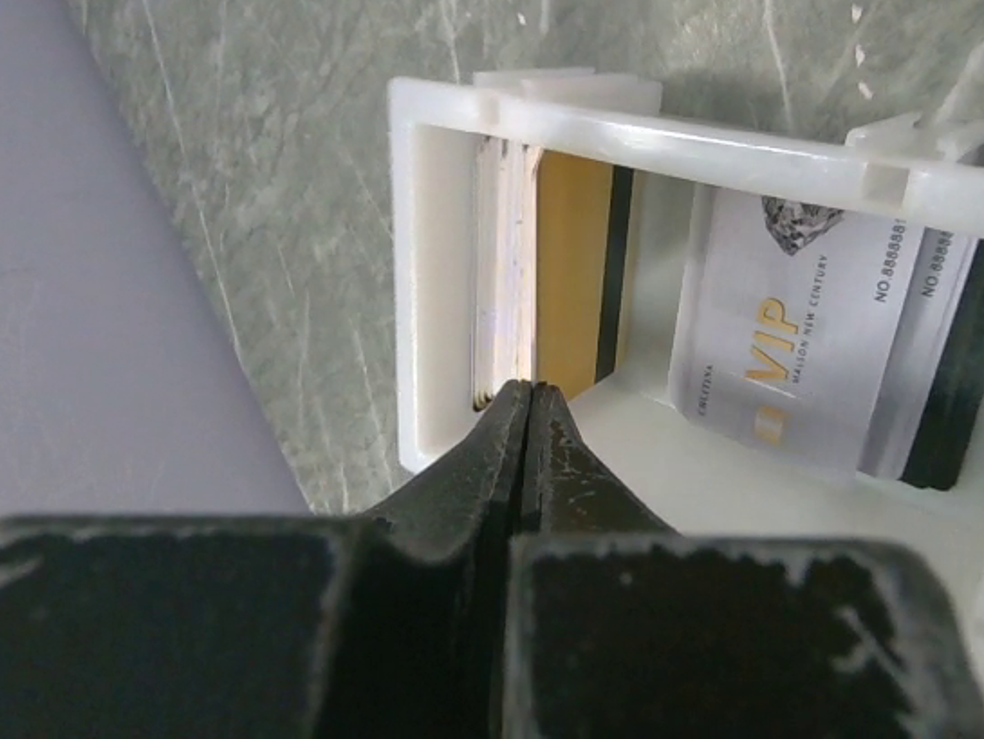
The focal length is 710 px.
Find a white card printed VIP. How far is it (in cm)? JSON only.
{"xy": [793, 286], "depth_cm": 19.3}
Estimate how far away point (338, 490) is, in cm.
41.8
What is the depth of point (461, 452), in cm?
10.1
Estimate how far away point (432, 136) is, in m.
0.179
